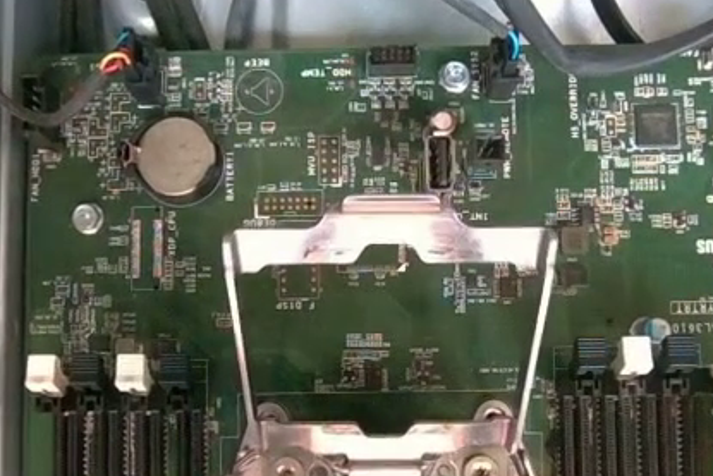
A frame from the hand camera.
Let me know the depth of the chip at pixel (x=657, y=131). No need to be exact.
~17 cm
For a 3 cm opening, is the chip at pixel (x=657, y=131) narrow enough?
Yes
